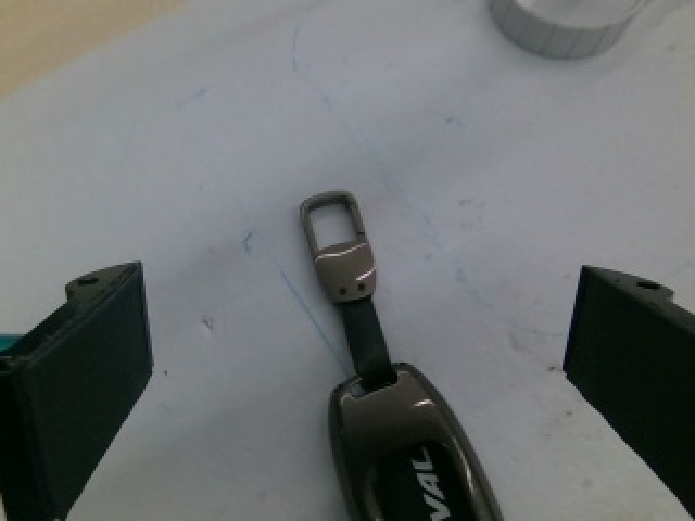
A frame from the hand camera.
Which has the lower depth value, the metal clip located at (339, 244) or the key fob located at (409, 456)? key fob
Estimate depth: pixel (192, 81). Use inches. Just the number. 7.6
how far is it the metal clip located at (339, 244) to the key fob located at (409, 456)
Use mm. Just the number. 71
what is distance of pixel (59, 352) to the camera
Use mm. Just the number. 63
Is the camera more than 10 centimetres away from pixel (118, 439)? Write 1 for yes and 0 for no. 1
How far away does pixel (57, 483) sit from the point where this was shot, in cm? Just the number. 6.1
